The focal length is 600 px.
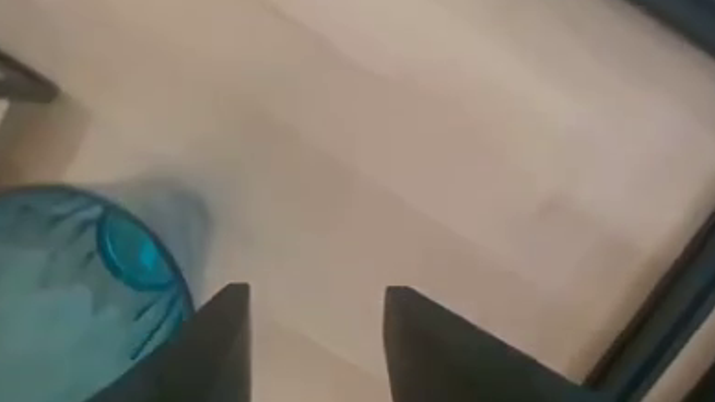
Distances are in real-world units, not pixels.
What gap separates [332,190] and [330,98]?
4.9cm

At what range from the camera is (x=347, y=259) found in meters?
0.333

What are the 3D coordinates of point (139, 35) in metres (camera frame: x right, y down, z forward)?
(-0.114, -0.086, 0.301)

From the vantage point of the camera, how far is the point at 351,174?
0.326 metres

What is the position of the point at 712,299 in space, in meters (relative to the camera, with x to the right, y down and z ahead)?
(0.191, 0.054, 0.352)

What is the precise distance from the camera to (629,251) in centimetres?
35.4

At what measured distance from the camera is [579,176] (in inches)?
13.56

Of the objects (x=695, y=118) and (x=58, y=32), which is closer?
(x=58, y=32)

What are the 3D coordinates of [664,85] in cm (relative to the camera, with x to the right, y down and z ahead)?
(16.1, -6.1, 34.5)

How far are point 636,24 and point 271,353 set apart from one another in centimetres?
26.3

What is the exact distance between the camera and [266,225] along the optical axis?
32.4 cm

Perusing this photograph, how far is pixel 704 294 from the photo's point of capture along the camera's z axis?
35.1 cm

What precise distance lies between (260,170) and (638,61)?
0.683ft

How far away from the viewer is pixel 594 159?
13.55 inches

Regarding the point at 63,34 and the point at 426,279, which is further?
the point at 426,279

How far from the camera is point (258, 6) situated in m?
0.308

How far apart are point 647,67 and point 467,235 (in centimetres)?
12.9

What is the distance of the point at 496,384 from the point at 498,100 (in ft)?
0.902

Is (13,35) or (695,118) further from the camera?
(695,118)

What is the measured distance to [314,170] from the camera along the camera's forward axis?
32.3 cm

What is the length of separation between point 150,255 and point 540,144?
22.0 cm
